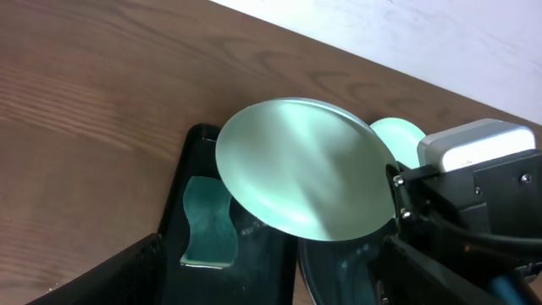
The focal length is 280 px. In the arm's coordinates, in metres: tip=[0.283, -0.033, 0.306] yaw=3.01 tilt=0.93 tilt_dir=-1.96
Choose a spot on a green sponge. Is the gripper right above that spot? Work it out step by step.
Green sponge: pixel (207, 224)
Where the gripper would land: (195, 269)
Gap right in the image ~ 0.010 m
Gap up in the image ~ 0.057 m
Image right, in the arm's axes = (cos(yaw), sin(yaw)) = (cos(3.01), sin(3.01)) = (-0.991, 0.131)
Image up, in the arm's axes = (-sin(yaw), cos(yaw)) = (-0.131, -0.991)
Move = gap right * image right + gap up * image up = 0.010 * (-0.991, 0.131) + 0.057 * (-0.131, -0.991) = (-0.017, -0.055) m
Goal = tip + move = (0.283, -0.033) + (-0.017, -0.055) = (0.266, -0.088) m
Distance to move = sqrt((-0.017)**2 + (-0.055)**2) = 0.058 m
Lined up (within 0.02 m)? 0.058 >= 0.02, so no
